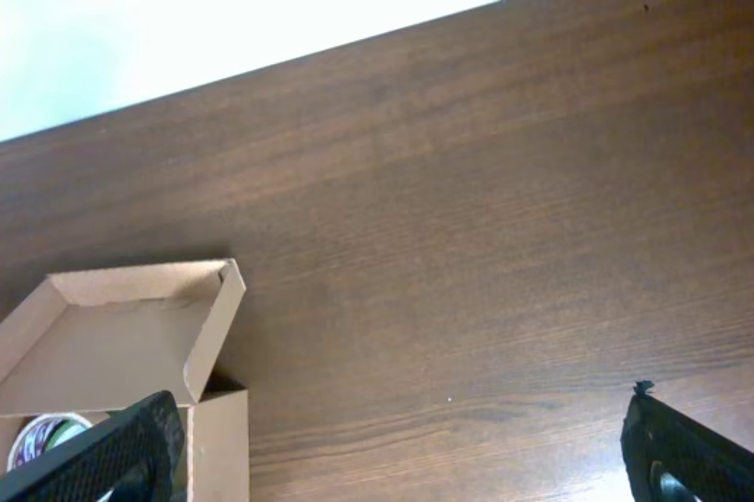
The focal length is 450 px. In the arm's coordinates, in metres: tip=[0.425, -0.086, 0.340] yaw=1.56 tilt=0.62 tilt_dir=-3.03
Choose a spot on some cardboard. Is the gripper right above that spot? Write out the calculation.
Cardboard: pixel (115, 333)
Where the gripper would land: (435, 352)
Error right in the image: about -0.301 m
Error up in the image: about 0.014 m
Image right, in the arm's axes = (cos(yaw), sin(yaw)) = (cos(1.56), sin(1.56)) = (0.011, 1.000)
Image up, in the arm's axes = (-sin(yaw), cos(yaw)) = (-1.000, 0.011)
Move = error right * image right + error up * image up = -0.301 * (0.011, 1.000) + 0.014 * (-1.000, 0.011) = (-0.017, -0.301) m
Target = tip + move = (0.425, -0.086) + (-0.017, -0.301) = (0.408, -0.387) m
Length of the move = sqrt((-0.017)^2 + (-0.301)^2) = 0.301 m
Lined up (within 0.02 m)? 0.301 >= 0.02, so no
